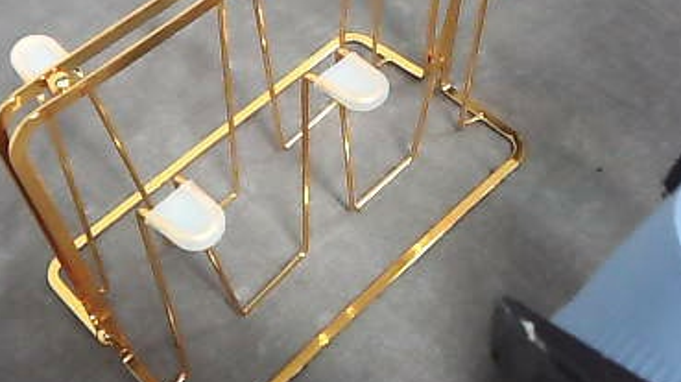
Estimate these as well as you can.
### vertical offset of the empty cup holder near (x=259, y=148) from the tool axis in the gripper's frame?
Down by 4.0 inches.

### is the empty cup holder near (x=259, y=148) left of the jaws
No.

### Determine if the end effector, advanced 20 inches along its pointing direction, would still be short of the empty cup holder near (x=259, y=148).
No.

